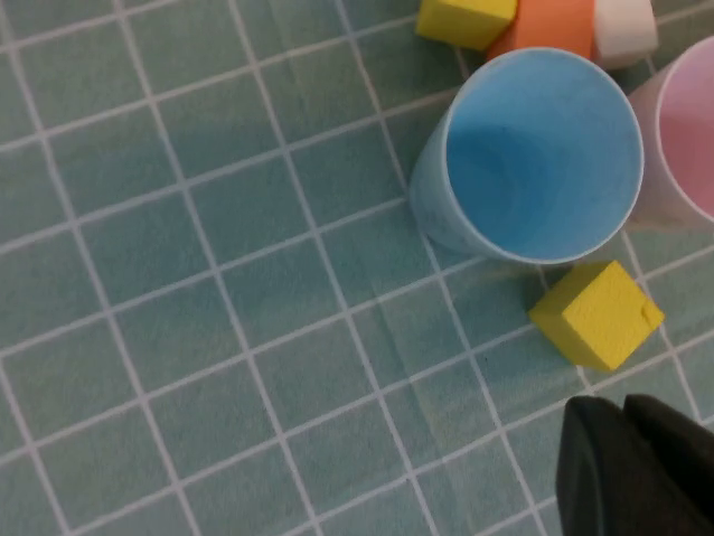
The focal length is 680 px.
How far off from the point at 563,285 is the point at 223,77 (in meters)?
0.191

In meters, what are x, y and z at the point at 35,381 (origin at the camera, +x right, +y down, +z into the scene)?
(-0.137, 0.048, 0.293)

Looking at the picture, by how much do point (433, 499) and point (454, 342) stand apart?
73 mm

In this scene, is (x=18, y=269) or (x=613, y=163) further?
(x=18, y=269)

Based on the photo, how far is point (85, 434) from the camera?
0.962 feet

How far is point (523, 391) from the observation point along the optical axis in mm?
329

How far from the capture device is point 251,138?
12.79 inches

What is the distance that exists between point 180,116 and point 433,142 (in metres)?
0.125

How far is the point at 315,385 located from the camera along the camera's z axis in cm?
31.3

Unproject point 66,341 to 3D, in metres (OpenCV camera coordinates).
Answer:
(-0.126, 0.032, 0.297)

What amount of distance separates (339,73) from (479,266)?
118 mm

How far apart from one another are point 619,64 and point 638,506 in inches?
11.48

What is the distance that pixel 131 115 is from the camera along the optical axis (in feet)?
1.039

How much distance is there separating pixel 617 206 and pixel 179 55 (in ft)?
0.684

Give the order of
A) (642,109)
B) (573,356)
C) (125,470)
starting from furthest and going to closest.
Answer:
1. (573,356)
2. (125,470)
3. (642,109)

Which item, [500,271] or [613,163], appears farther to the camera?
[500,271]

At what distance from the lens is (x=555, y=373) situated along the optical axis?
1.094ft

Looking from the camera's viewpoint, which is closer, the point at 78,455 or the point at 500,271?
the point at 78,455

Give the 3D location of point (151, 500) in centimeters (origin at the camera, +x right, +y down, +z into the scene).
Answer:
(-8.8, 10.0, 29.4)

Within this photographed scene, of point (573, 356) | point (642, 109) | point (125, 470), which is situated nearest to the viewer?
point (642, 109)

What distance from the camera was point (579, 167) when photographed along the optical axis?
0.951 ft

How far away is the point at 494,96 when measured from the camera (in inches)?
11.43

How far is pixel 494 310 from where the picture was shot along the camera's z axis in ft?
1.091
